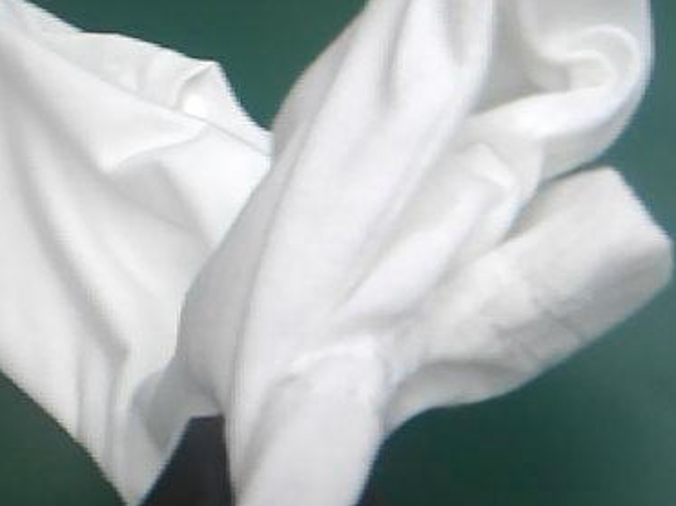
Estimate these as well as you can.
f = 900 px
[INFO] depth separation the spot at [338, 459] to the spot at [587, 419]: 205 millimeters.
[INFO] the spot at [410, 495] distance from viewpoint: 312 millimeters.
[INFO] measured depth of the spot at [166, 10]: 417 millimeters.
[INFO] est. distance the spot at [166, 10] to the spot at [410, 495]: 247 millimeters.
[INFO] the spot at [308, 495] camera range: 96 millimeters.
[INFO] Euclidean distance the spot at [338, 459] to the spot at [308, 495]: 7 millimeters.
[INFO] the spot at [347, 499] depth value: 95 millimeters.
